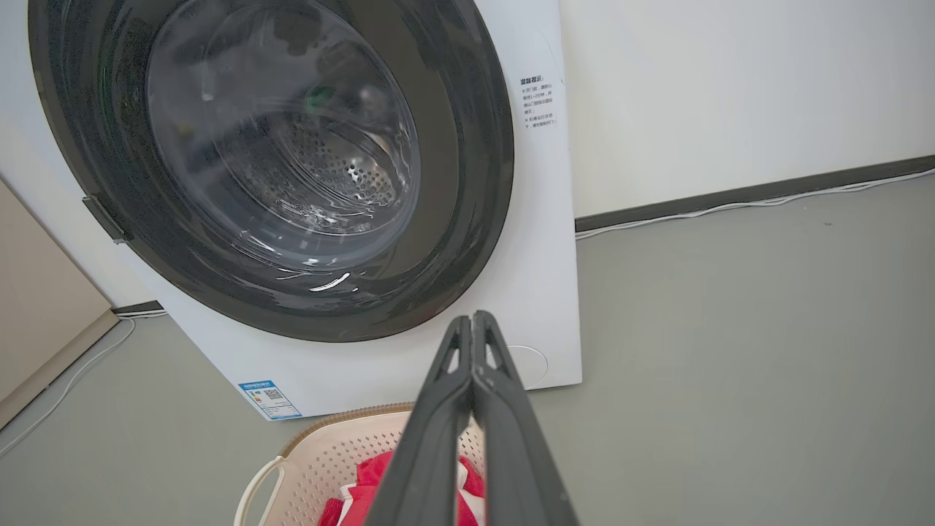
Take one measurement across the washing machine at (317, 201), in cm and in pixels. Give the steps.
True size ≈ 56.9 cm
Edge pixels: (91, 213), (570, 188)
Apparent size = √((570 − 91)² + (213 − 188)²) = 480 px
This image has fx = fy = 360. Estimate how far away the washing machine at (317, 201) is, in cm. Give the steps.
Depth = focal length × true size ÷ apparent size = 360 × 56.9 ÷ 480 = 42.7 cm
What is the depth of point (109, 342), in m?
1.262
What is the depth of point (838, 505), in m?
0.398
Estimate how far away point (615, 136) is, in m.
0.932
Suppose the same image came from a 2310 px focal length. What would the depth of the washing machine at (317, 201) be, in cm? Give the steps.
Depth = focal length × true size ÷ apparent size = 2310 × 56.9 ÷ 480 = 273.8 cm
